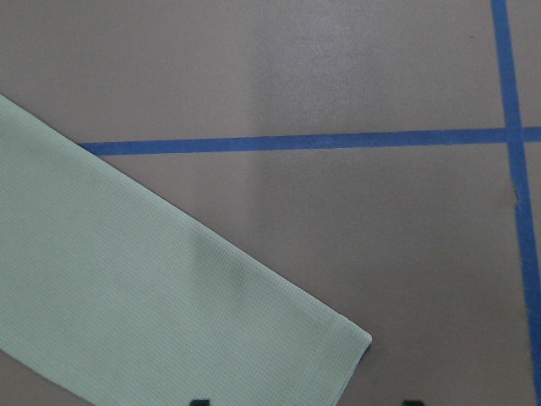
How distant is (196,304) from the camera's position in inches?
10.06

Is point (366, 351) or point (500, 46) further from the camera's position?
point (500, 46)

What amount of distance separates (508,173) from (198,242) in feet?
0.671

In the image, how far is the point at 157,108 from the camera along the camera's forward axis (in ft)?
0.941

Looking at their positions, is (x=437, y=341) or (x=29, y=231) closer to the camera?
(x=437, y=341)

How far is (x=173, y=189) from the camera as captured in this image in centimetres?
27.3

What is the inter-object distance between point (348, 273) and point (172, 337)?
120 millimetres

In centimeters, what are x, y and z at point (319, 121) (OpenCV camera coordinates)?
(3.3, -5.5, 26.9)

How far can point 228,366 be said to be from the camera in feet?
0.806

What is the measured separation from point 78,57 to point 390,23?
9.35 inches

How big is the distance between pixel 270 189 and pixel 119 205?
10.7 centimetres

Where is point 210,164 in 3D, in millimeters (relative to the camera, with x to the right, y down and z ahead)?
(-42, -26, 273)

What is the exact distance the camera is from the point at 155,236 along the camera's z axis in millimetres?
268

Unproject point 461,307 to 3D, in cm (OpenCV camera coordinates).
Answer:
(11.4, 6.4, 23.5)

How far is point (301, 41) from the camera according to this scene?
0.927ft

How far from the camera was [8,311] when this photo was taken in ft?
0.888

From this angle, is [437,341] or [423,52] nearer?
[437,341]

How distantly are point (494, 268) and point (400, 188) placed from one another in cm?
7.4

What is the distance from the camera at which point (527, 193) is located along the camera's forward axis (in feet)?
0.796

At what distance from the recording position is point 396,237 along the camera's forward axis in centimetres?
24.8

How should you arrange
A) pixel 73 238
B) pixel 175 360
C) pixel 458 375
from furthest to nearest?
pixel 73 238 → pixel 175 360 → pixel 458 375

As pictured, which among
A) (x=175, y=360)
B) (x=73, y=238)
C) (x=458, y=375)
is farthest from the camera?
(x=73, y=238)

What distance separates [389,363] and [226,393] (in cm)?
10.2
